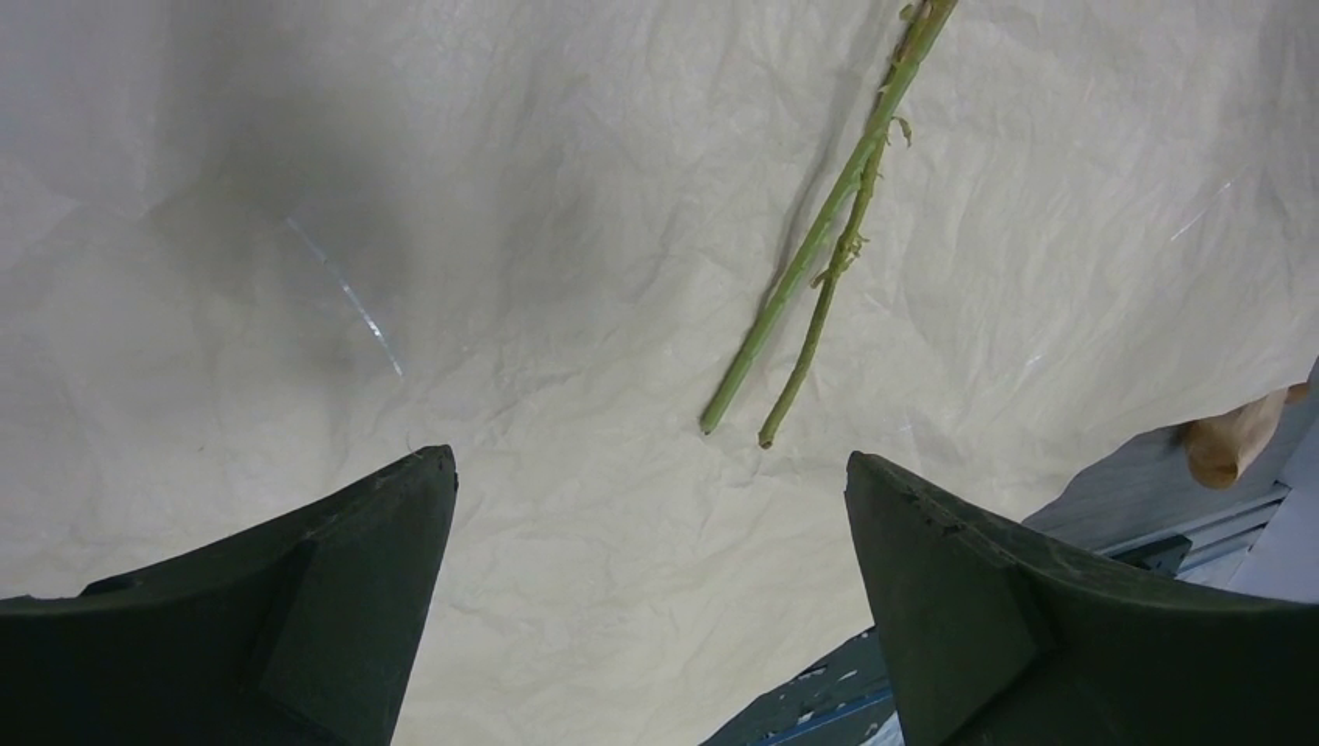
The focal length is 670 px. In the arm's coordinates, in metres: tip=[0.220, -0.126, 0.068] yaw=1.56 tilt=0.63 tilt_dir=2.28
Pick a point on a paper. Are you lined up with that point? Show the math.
Paper: at (482, 195)
Spot straight below the gripper: (551, 358)
Gap right in the image: about -0.015 m
Gap up in the image: about 0.049 m
Image right, in the arm's axes = (cos(yaw), sin(yaw)) = (cos(1.56), sin(1.56)) = (0.011, 1.000)
Image up, in the arm's axes = (-sin(yaw), cos(yaw)) = (-1.000, 0.011)
Move = gap right * image right + gap up * image up = -0.015 * (0.011, 1.000) + 0.049 * (-1.000, 0.011) = (-0.049, -0.014) m
New position = tip + move = (0.220, -0.126) + (-0.049, -0.014) = (0.171, -0.140) m
Length of the move = sqrt((-0.049)^2 + (-0.014)^2) = 0.051 m
Lined up (within 0.02 m)? 0.051 >= 0.02, so no
